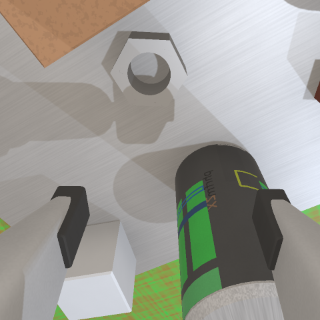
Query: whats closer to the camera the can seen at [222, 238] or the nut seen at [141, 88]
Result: The can is the nearer one.
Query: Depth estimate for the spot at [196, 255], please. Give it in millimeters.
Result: I'd estimate 149 mm.
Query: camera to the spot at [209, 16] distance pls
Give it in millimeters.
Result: It's about 174 mm away.
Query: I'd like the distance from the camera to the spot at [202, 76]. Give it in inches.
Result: It's about 7.6 in away.
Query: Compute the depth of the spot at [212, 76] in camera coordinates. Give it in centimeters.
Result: About 19.4 cm.
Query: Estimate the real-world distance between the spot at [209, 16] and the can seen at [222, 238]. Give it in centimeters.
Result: Roughly 12.6 cm.
